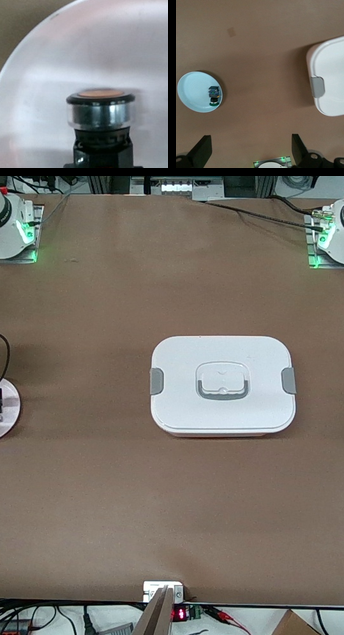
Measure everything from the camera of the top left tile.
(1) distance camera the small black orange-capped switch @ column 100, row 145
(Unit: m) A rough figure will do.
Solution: The depth is 0.14 m.
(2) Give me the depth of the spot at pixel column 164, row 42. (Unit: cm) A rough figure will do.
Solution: Maybe 15 cm.
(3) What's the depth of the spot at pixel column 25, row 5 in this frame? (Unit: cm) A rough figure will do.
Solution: It's roughly 16 cm from the lens.
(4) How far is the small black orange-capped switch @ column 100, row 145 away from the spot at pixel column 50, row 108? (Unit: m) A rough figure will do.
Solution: Looks like 0.04 m.
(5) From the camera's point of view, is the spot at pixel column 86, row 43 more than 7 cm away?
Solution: Yes.
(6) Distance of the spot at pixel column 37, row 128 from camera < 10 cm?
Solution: No.
